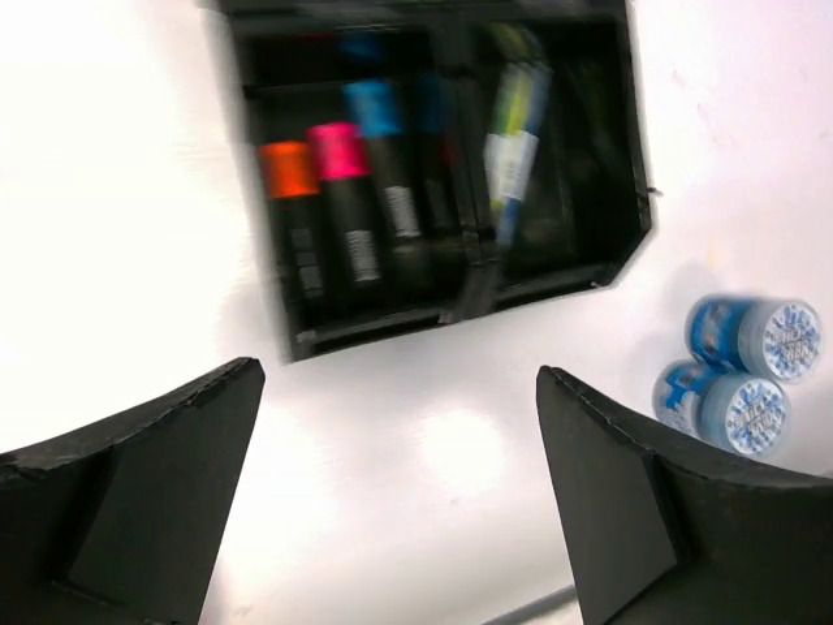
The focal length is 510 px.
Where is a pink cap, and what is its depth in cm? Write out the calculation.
Pixel: (336, 143)
Edges: (331, 124), (345, 177)
Size in pixels = √((345 − 331)² + (177 − 124)²) = 55 px
True size ≈ 3.4 cm
Depth = focal length × true size ÷ size in pixels = 510 × 3.4 ÷ 55 = 31.5 cm
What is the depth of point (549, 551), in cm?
42.0
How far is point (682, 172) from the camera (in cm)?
42.7
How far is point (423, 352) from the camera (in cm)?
37.0
